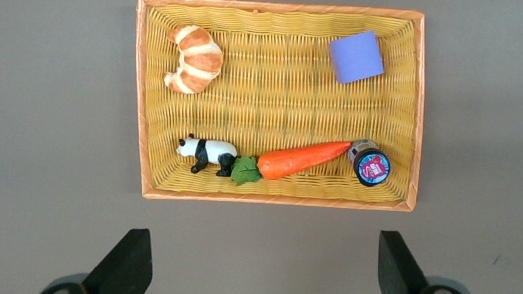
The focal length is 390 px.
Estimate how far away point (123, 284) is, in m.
0.127
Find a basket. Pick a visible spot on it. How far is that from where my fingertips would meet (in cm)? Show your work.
Where the fingertips would meet: pixel (264, 253), depth ≈ 16.4 cm
Basket: pixel (276, 97), depth ≈ 59.8 cm
Forward = object depth - fingertip depth = 59.8 - 16.4 = 43.4 cm
Right of the fingertips ≈ -0.9 cm
Down from the fingertips ≈ -7.7 cm
Distance = sqrt(forward^2 + right^2 + down^2) = sqrt(43.4^2 + (-0.9)^2 + (-7.7)^2) = 44.1 cm
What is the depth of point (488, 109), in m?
0.605
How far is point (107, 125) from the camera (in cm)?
60.6
